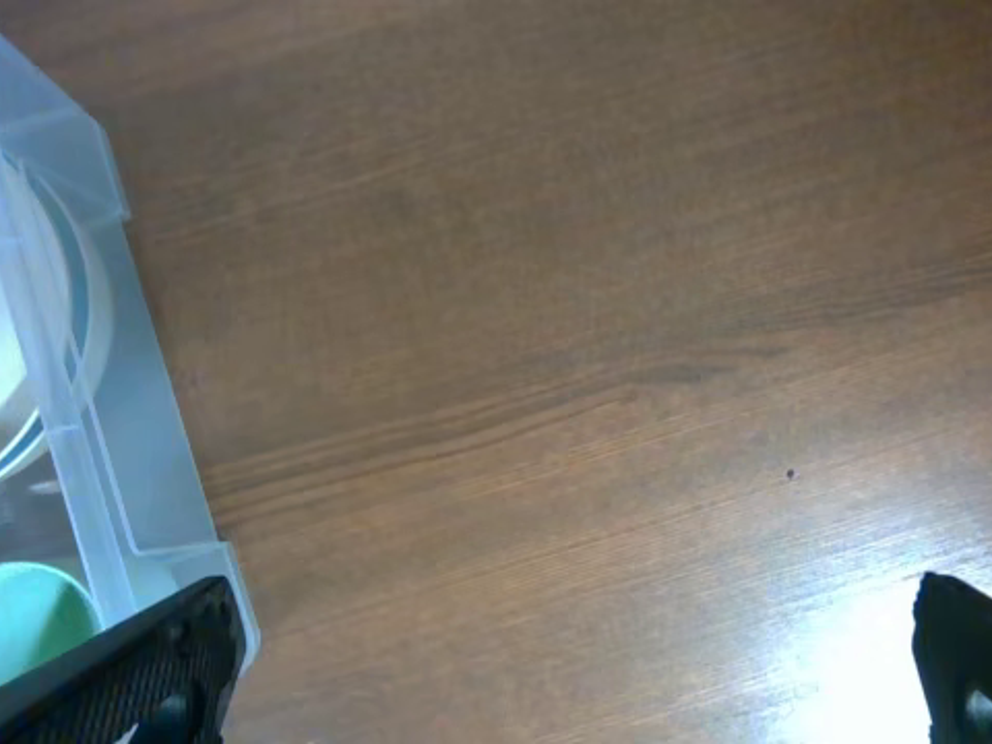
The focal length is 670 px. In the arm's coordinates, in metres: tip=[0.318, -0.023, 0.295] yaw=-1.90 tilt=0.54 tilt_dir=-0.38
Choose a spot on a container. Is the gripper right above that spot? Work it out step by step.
Container: pixel (83, 503)
Spot straight below the gripper: (548, 488)
Gap right in the picture ≈ -0.186 m
Gap up in the picture ≈ 0.001 m
Picture right, in the arm's axes = (cos(yaw), sin(yaw)) = (cos(-1.90), sin(-1.90)) = (-0.323, -0.946)
Picture up, in the arm's axes = (-sin(yaw), cos(yaw)) = (0.946, -0.323)
Move = gap right * picture right + gap up * picture up = -0.186 * (-0.323, -0.946) + 0.001 * (0.946, -0.323) = (0.061, 0.176) m
New position = tip + move = (0.318, -0.023) + (0.061, 0.176) = (0.379, 0.153) m
Distance to move = sqrt(0.061^2 + 0.176^2) = 0.186 m
Lined up (within 0.02 m)? 0.186 >= 0.02, so no
